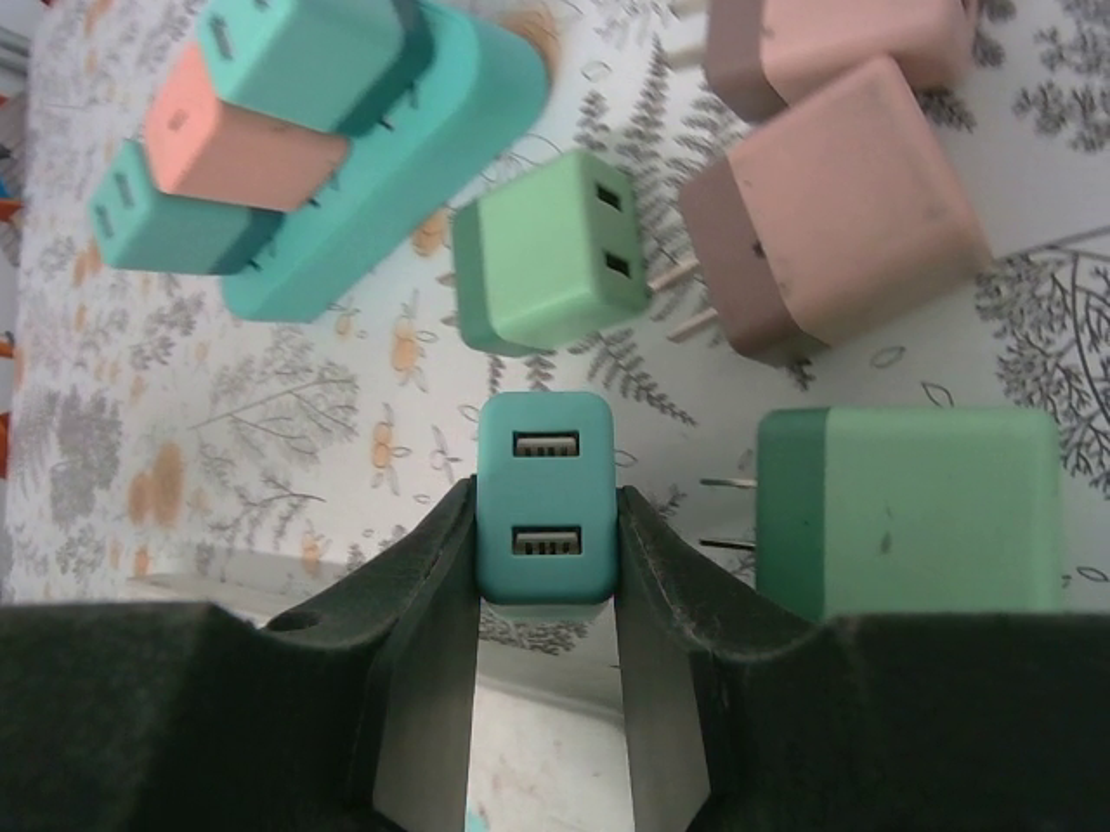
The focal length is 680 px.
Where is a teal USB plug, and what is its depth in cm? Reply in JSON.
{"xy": [545, 442], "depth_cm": 12.8}
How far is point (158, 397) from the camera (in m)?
0.39
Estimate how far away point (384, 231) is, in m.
0.23
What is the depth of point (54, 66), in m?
0.60
